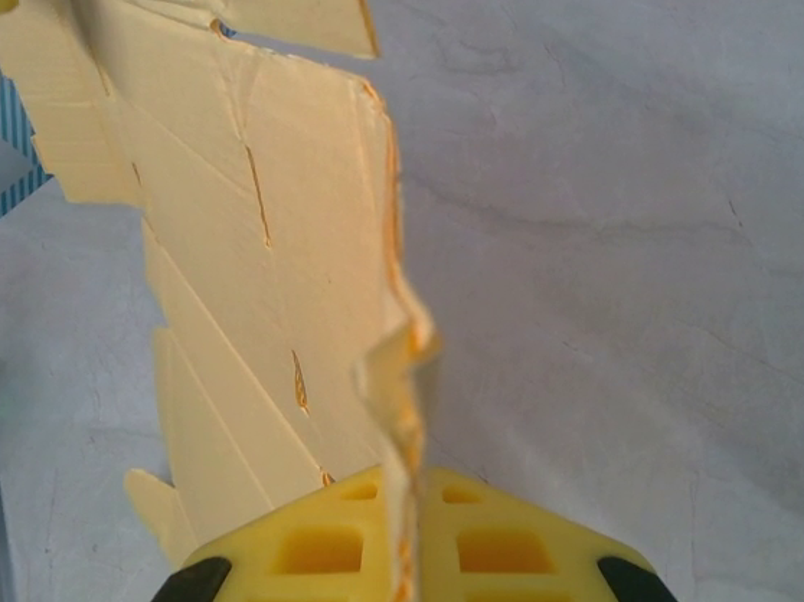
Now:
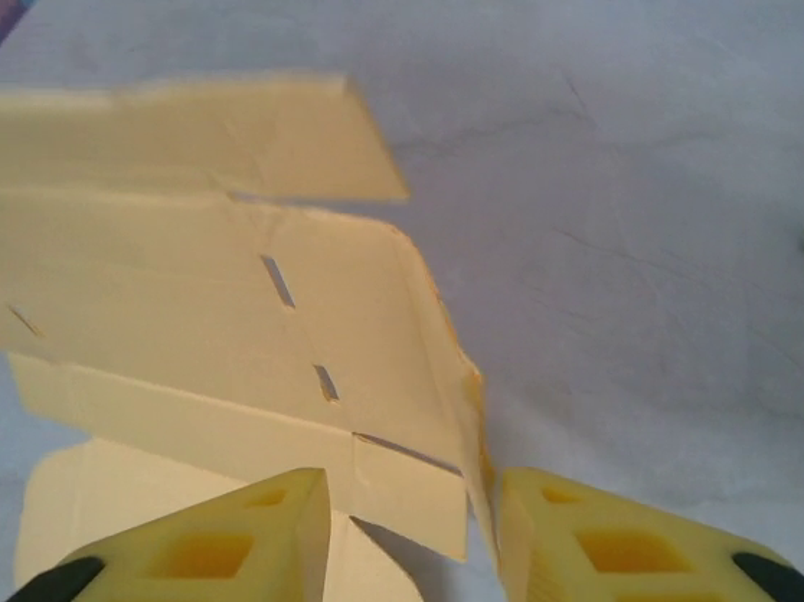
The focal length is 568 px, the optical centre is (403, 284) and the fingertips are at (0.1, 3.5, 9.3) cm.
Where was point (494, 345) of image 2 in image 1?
[628, 415]
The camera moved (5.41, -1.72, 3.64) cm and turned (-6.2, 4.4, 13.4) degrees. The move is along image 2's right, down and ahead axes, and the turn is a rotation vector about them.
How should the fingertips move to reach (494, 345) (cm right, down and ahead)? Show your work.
In image 1: (628, 415)
Lens distortion: small
With the camera's turn undone = (628, 415) rotated by (6.2, -4.4, -13.4) degrees = (593, 301)
Parallax in x = 593 − 494 = 99 px
Pixels from centre = 593 − 403 = 190 px
Depth = (focal length × move right − pixels from centre × move ahead) / parallax = (568 × 5.41 − 190 × 3.64) / 99 = (3072.88 − 691.6) / 99 = 2381.28 / 99 = 24.1 cm
Right of the camera = (x − centre x) × depth / focal length = (494 − 403) × 24.1 / 568 = 3.9 cm
Down from the camera = (y − centre y) × depth / focal length = (345 − 284) × 24.1 / 568 = 2.6 cm
Offset = (right, down, depth) − fingertips = (3.9, 2.6, 24.1) − (0.1, 3.5, 9.3) = (3.8, -0.9, 14.8) cm
Between the fingers? no
